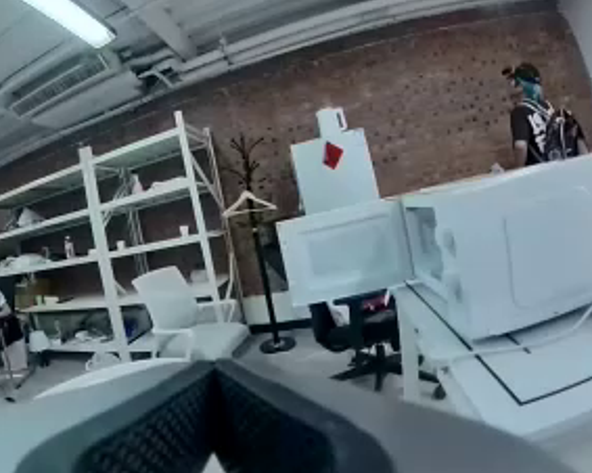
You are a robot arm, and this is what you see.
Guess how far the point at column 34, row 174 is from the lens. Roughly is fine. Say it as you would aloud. Nine feet
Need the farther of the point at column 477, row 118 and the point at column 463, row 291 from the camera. The point at column 477, row 118
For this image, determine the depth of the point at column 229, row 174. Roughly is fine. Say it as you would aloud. Nine feet
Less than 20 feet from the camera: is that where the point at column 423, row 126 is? Yes
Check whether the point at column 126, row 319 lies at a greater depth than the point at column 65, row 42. Yes
